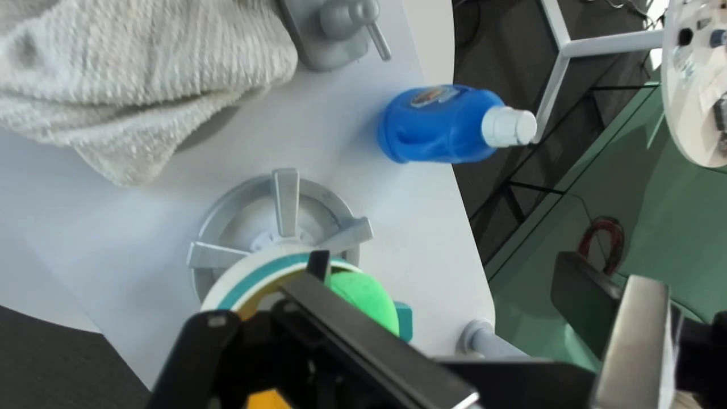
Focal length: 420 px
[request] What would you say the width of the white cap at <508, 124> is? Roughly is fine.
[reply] ~32 mm
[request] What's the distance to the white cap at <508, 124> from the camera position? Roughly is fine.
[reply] ~247 mm
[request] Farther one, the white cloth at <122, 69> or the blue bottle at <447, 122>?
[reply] The blue bottle
